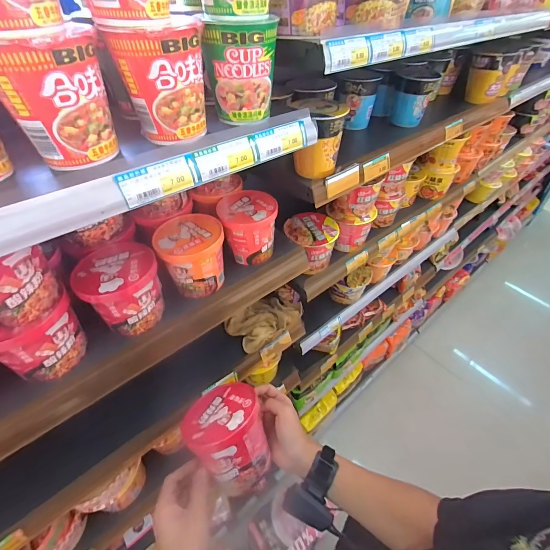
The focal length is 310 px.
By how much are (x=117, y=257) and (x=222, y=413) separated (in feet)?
0.938

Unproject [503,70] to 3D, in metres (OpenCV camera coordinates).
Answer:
(0.647, -0.578, 0.796)

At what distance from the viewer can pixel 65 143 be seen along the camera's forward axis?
1.080 feet

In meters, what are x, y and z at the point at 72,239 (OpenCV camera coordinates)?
(-0.321, -0.061, 0.518)

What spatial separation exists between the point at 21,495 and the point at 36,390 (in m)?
0.402

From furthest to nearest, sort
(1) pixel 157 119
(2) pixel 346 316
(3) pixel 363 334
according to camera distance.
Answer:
(3) pixel 363 334
(2) pixel 346 316
(1) pixel 157 119

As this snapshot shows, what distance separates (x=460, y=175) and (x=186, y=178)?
3.408 ft

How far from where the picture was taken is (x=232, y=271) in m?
0.641

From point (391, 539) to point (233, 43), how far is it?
0.672 m

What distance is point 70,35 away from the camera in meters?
0.275

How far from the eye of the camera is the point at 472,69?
32.83 inches

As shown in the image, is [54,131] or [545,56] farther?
[545,56]

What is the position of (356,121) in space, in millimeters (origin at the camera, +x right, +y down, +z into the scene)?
(206, -384, 735)

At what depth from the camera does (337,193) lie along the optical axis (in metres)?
0.599

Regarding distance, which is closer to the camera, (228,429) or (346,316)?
(228,429)

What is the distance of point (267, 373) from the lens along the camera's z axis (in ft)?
3.178

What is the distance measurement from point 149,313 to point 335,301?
2.158ft

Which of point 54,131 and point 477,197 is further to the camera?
point 477,197

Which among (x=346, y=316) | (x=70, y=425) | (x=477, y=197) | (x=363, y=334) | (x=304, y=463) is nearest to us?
(x=304, y=463)

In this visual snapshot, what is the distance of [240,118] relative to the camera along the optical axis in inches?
17.09

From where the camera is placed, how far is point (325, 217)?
77.2 cm

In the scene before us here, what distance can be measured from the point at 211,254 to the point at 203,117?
0.217 meters

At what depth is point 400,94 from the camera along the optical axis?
2.343ft
